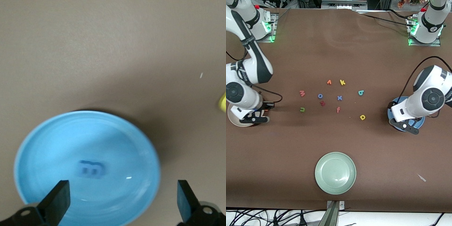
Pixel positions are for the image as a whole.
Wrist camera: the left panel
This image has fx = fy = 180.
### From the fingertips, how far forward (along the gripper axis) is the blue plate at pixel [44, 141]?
8.6 cm

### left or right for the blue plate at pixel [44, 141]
left

